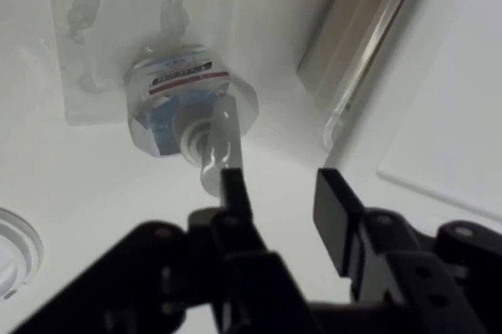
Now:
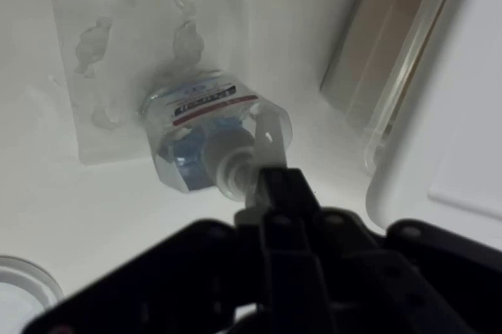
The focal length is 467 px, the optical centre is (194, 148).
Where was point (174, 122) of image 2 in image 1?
[150, 91]
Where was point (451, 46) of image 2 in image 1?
[408, 37]
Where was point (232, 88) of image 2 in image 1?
[209, 63]
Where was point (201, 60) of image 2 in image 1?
[185, 34]
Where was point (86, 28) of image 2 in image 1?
out of view
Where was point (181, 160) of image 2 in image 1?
[153, 127]
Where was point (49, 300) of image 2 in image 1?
[29, 250]
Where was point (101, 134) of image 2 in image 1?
[87, 97]
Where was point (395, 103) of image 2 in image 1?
[354, 86]
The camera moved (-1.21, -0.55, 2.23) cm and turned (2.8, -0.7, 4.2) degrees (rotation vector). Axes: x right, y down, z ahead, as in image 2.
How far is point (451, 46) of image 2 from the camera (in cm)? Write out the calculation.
Match in image 1: (408, 37)
Lens distortion: small
Corrected for the turn = (408, 37) rotated by (-2.8, 0.7, -4.2) degrees = (405, 45)
Parallax in x = 405 - 451 = -46 px
Pixels from centre = 405 - 194 = 211 px
Depth = (focal length × move right - pixels from centre × move ahead) / parallax = (467 × (-1.21) - 211 × 2.23) / (-46) = (-565.07 - 470.53) / (-46) = -1035.6 / (-46) = 22.5 cm
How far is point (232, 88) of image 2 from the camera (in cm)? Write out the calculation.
Match in image 1: (209, 63)
Lens distortion: small
Corrected for the turn = (209, 63) rotated by (-2.8, 0.7, -4.2) degrees = (209, 85)
Parallax in x = 209 - 232 = -23 px
Pixels from centre = 209 - 194 = 15 px
Depth = (focal length × move right - pixels from centre × move ahead) / parallax = (467 × (-1.21) - 15 × 2.23) / (-23) = (-565.07 - 33.45) / (-23) = -598.52 / (-23) = 26.0 cm
